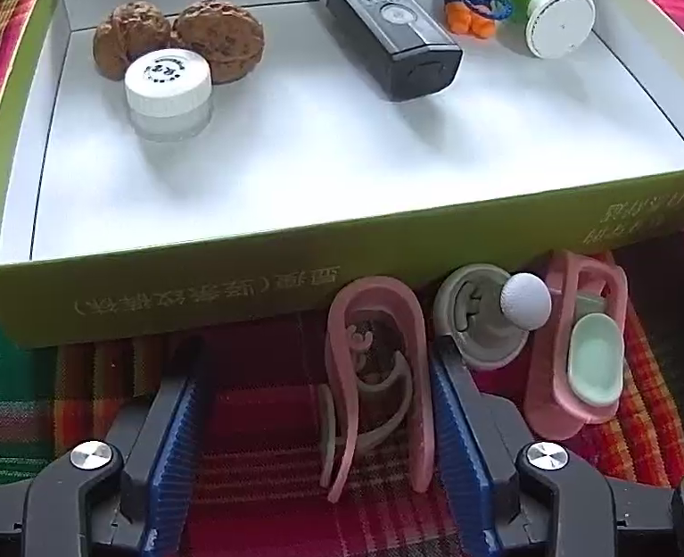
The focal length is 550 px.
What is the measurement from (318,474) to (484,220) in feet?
0.219

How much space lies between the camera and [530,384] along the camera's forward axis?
12.8 cm

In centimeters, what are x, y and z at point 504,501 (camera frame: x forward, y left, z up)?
(7.7, -2.5, -3.4)

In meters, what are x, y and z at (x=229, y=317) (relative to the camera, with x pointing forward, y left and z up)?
(0.129, 0.027, -0.009)

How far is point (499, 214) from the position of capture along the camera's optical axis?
4.58 inches

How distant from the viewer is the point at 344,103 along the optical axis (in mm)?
177

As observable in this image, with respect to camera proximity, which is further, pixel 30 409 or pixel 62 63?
pixel 62 63

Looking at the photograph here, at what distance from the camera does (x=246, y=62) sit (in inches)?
6.71

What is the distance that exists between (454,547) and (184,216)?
110 mm

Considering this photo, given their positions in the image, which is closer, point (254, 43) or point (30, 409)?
point (30, 409)

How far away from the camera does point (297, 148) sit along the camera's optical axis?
165 millimetres

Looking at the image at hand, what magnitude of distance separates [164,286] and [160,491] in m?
0.046

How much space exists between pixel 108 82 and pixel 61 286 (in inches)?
4.08

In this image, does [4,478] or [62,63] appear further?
[62,63]

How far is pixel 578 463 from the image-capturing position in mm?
81

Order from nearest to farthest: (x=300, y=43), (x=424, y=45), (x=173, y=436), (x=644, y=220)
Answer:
(x=173, y=436)
(x=644, y=220)
(x=424, y=45)
(x=300, y=43)

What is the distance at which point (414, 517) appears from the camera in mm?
114

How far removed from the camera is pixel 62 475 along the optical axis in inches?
2.95

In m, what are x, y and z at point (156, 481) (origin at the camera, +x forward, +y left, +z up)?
(0.078, 0.028, -0.032)

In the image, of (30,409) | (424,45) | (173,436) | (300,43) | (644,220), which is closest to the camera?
(173,436)

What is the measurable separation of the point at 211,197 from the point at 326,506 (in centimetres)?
8.9

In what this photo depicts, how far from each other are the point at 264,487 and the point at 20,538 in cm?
5.8

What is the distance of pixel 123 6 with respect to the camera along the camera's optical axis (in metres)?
0.163
